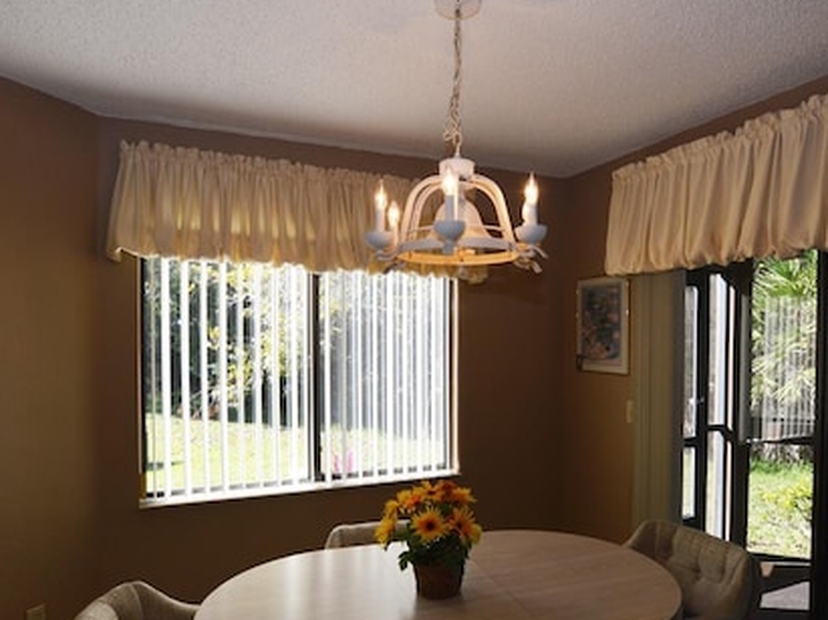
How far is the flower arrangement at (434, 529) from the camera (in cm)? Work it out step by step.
Edge pixels: (375, 529), (482, 529)
True size ≈ 33.0 cm
Apparent size = 482 − 375 = 107 px
Focal length ≈ 600 px
Distance from the camera = focal length × true size ÷ apparent size = 600 × 33.0 ÷ 107 = 185.0 cm
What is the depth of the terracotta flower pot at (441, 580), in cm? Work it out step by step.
Edge pixels: (414, 581), (463, 581)
True size ≈ 15.2 cm
Apparent size = 463 − 414 = 49 px
Distance from the camera = focal length × true size ÷ apparent size = 600 × 15.2 ÷ 49 = 186.1 cm
